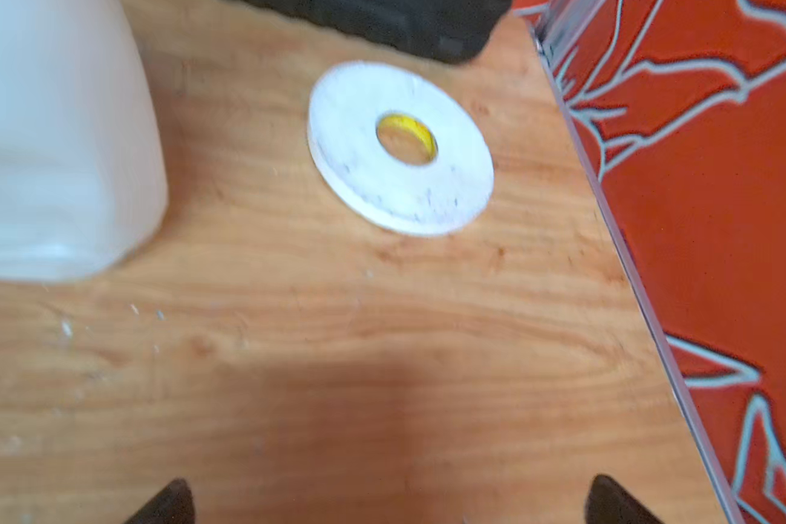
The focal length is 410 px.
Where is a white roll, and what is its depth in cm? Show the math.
Pixel: (426, 199)
Edge pixels: (313, 90), (483, 209)
Span in pixels = sqrt((483 - 313)^2 + (209 - 90)^2) = 208 px
Physical span: about 12.2 cm
Distance = focal length * physical span / span in pixels = 410 * 12.2 / 208 = 24.0 cm
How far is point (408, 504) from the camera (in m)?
0.163
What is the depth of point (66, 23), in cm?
10.6
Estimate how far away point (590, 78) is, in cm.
42.3
